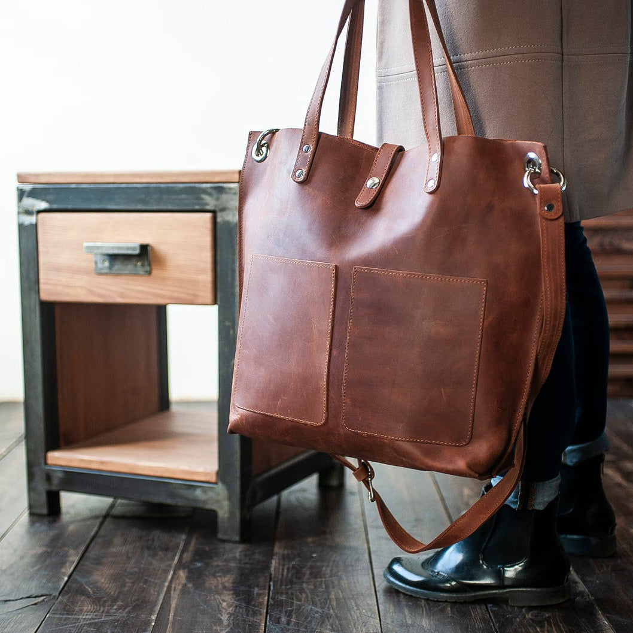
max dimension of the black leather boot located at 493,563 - 0.25 m.
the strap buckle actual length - 0.06 m.
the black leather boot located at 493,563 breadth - 0.11 m.
